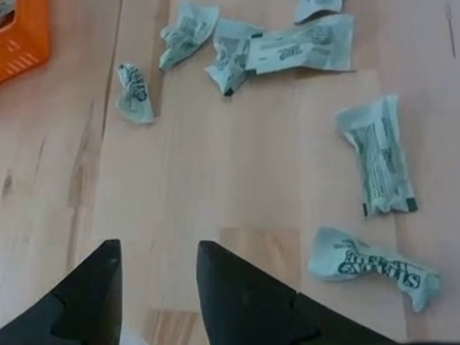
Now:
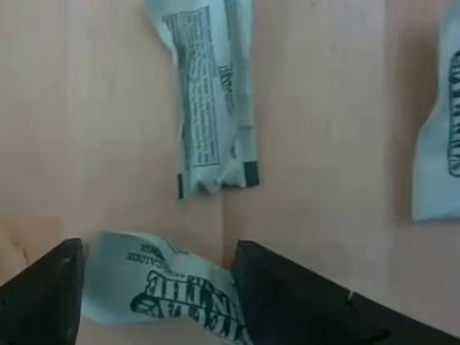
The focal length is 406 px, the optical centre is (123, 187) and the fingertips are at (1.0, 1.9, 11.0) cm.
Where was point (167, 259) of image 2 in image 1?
[357, 246]
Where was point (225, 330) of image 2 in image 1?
[396, 276]
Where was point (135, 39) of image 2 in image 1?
[335, 142]
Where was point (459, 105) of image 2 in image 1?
out of view
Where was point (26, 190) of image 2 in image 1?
[281, 216]
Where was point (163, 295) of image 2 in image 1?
[355, 261]
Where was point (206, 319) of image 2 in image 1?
[382, 270]
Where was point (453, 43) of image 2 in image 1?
out of view
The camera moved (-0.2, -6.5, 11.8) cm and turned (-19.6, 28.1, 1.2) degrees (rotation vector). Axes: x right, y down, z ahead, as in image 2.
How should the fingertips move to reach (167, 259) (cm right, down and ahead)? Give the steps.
Match in image 1: (357, 246)
Lens distortion: small
With the camera's turn undone = (357, 246) rotated by (19.6, -28.1, -1.2) degrees = (135, 102)
Parallax in y = 102 − 259 = -157 px
Pixels from centre = 102 − 187 = -85 px
Depth = (focal length × move down − pixels from centre × move ahead) / parallax = (406 × (-6.5) − (-85) × 11.8) / (-157) = (-2639 − (-1003)) / (-157) = -1636 / (-157) = 10.4 cm
Right of the camera = (x − centre x) × depth / focal length = (167 − 123) × 10.4 / 406 = 1.1 cm
Down from the camera = (y − centre y) × depth / focal length = (259 − 187) × 10.4 / 406 = 1.8 cm
Offset = (right, down, depth) − fingertips = (1.1, 1.8, 10.4) − (1.0, 1.9, 11.0) = (0.1, -0.1, -0.6) cm
Between the fingers? yes
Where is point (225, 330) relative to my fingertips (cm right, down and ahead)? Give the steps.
Match in image 1: (396, 276)
Lens distortion: small
With the camera's turn undone = (396, 276) rotated by (19.6, -28.1, -1.2) degrees = (162, 127)
Parallax in y = 127 − 330 = -203 px
Pixels from centre = 127 − 187 = -60 px
Depth = (focal length × move down − pixels from centre × move ahead) / parallax = (406 × (-6.5) − (-60) × 11.8) / (-203) = (-2639 − (-708)) / (-203) = -1931 / (-203) = 9.5 cm
Right of the camera = (x − centre x) × depth / focal length = (225 − 123) × 9.5 / 406 = 2.4 cm
Down from the camera = (y − centre y) × depth / focal length = (330 − 187) × 9.5 / 406 = 3.3 cm
Offset = (right, down, depth) − fingertips = (2.4, 3.3, 9.5) − (1.0, 1.9, 11.0) = (1.4, 1.4, -1.5) cm
Between the fingers? yes
